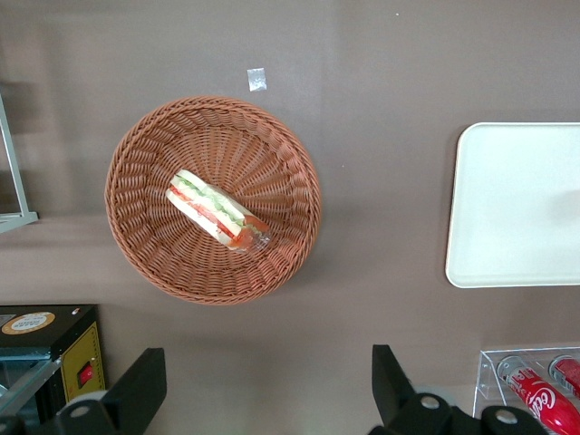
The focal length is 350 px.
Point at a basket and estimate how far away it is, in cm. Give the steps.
Position in the image: (232, 144)
Endpoints: (105, 200), (320, 200)
Size in pixels = 320 − 105 = 215 px
Physical size ≈ 29.3 cm
Depth = focal length × physical size / size in pixels = 350 × 29.3 / 215 = 47.7 cm
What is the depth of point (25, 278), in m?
0.555
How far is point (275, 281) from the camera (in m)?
0.510
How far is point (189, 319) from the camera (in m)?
0.581
